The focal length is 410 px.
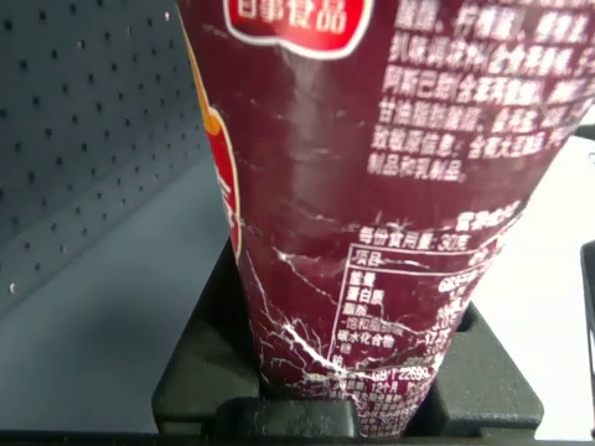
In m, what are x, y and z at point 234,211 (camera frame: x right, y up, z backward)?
(-0.009, 0.002, -0.060)

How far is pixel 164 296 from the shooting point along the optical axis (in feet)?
1.07

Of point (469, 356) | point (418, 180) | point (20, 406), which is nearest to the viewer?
point (418, 180)

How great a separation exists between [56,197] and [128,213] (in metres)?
0.09

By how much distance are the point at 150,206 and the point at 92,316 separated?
14.7 centimetres

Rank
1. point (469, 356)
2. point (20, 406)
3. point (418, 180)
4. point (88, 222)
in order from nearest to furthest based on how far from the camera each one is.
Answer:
point (418, 180)
point (469, 356)
point (20, 406)
point (88, 222)

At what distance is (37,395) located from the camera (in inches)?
9.79

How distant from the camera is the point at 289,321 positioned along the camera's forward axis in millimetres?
64

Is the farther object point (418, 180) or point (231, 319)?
point (231, 319)

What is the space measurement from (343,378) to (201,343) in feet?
0.09

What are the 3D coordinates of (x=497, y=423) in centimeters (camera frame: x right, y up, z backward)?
(3.3, -3.3, -6.6)

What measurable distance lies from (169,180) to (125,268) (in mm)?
135

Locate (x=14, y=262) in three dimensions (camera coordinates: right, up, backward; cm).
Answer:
(-20.8, -2.9, -29.3)

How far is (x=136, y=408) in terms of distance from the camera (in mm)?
251

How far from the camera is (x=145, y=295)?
0.33m

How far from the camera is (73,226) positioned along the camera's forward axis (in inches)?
13.28

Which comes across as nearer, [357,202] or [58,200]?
[357,202]

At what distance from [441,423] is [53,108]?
32.1cm

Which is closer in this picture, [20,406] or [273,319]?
[273,319]

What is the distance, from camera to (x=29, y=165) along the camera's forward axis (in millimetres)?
285

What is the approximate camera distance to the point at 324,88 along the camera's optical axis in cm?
4.3

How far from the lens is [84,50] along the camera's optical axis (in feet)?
1.00

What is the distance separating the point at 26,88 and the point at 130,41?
0.11 meters
